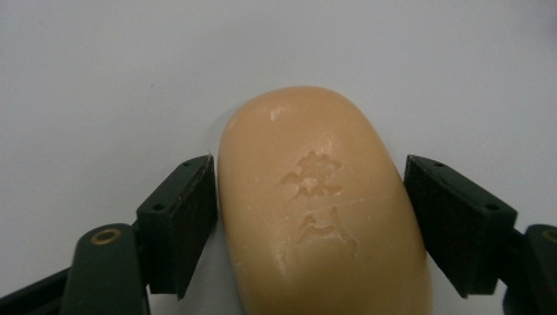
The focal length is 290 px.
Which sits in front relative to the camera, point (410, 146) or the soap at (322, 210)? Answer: the soap at (322, 210)
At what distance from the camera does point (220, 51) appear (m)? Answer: roughly 0.131 meters
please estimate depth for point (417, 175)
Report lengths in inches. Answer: roughly 3.3 inches
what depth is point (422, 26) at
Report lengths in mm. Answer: roughly 139 millimeters
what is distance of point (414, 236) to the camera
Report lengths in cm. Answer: roughly 7.5 centimeters
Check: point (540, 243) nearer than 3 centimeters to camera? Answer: nope
